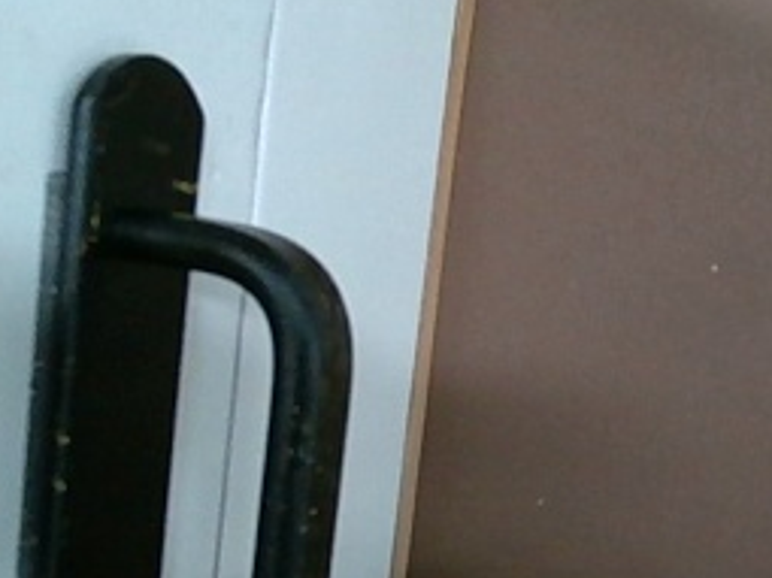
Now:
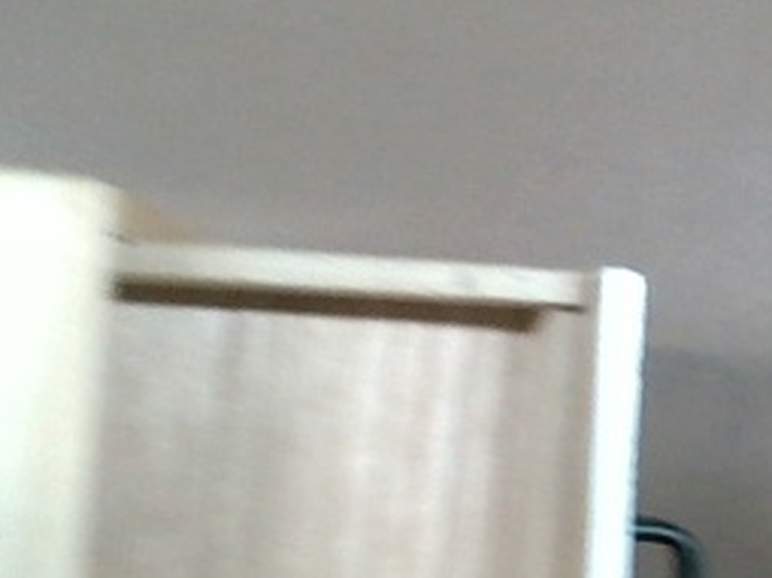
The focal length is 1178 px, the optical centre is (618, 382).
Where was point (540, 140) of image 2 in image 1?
out of view
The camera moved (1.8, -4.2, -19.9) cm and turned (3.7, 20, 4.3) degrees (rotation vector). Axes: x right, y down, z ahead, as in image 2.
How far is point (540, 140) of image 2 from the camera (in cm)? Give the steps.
Match in image 1: out of view, so can't triangulate
Depth ≈ 50.7 cm
